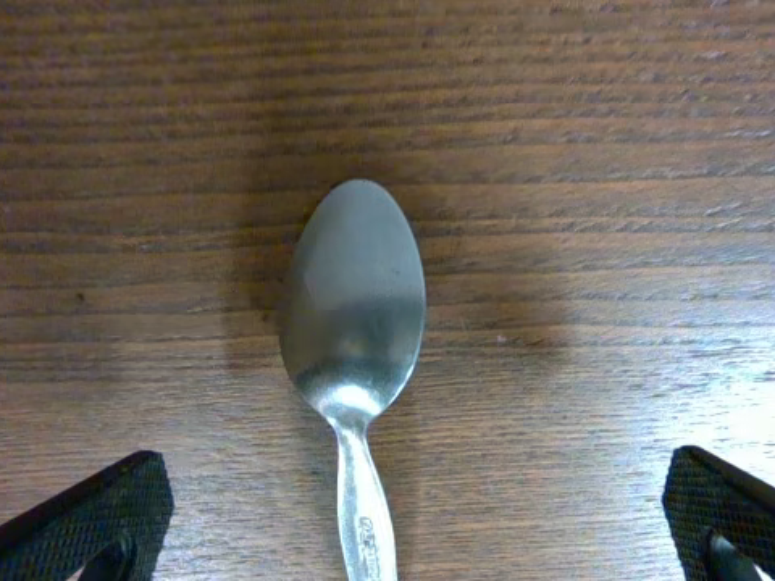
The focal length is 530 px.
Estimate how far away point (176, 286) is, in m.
0.107
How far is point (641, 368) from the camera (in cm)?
11.5
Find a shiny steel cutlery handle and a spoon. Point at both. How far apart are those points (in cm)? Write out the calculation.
Shiny steel cutlery handle: at (364, 517), depth ~ 11.2 cm
Spoon: at (357, 297), depth ~ 9.9 cm
Gap across the image ~ 4.7 cm
Depth gap = 11.2 - 9.9 = 1.3 cm
Total distance = sqrt(gap across the image**2 + depth gap**2) = sqrt(4.7**2 + 1.3**2) = 4.9 cm
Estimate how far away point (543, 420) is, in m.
0.118
